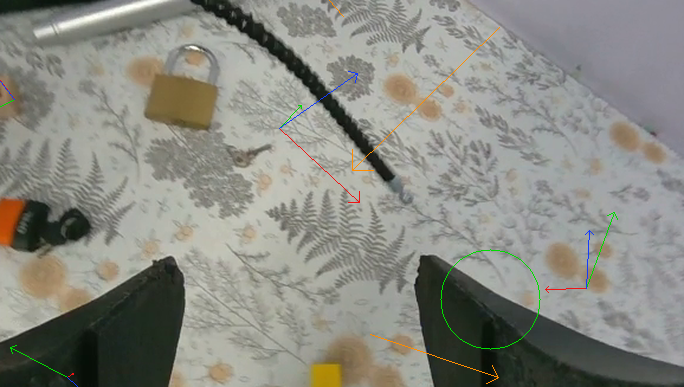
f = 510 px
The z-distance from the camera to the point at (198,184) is 51 cm.
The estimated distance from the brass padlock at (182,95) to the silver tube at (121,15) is 11 cm.
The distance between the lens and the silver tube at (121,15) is 53 cm.
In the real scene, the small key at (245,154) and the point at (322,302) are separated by 17 cm, point to point.
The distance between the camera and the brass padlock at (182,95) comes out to 52 cm.
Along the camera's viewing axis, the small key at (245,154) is 53 cm out.
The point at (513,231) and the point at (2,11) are 60 cm apart.
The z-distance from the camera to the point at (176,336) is 13 cm.
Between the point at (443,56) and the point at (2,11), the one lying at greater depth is the point at (443,56).
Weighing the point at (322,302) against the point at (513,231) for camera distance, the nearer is the point at (322,302).
